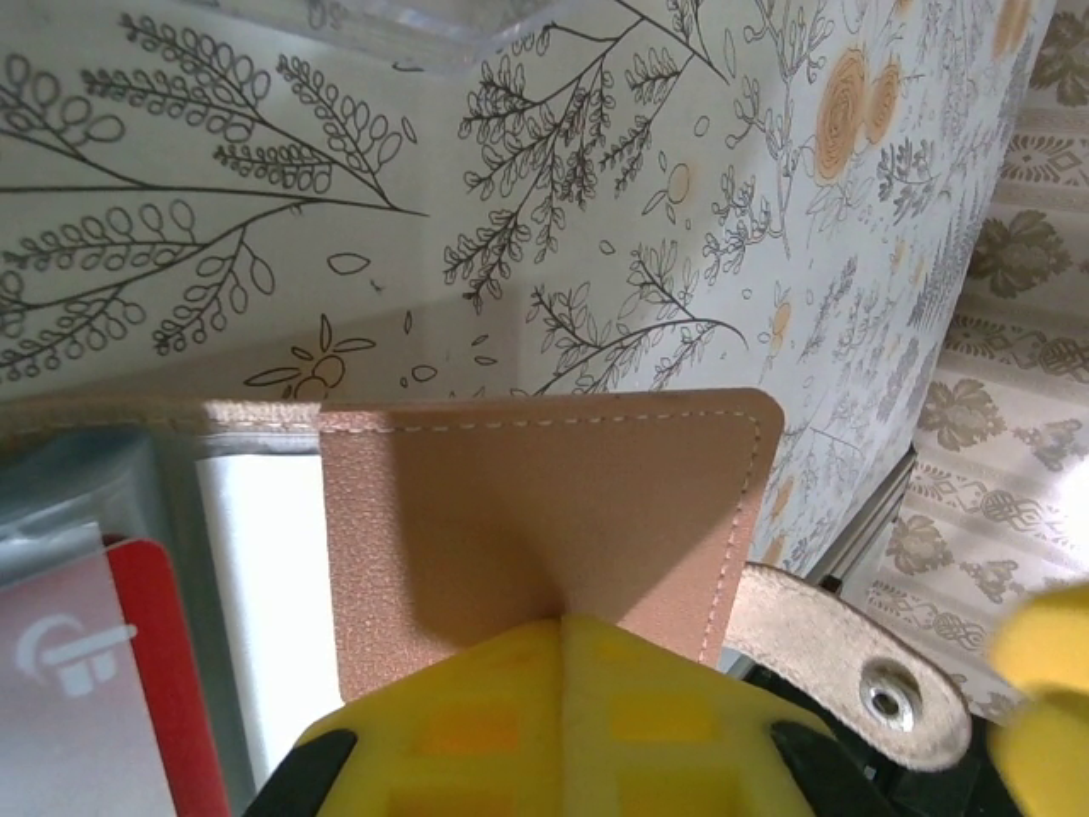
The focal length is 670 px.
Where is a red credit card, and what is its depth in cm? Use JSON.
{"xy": [142, 569], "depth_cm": 6.5}
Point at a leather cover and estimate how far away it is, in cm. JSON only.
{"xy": [485, 518], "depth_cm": 8.1}
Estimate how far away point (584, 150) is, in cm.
12.1
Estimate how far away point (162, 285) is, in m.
0.074
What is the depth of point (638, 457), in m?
0.084
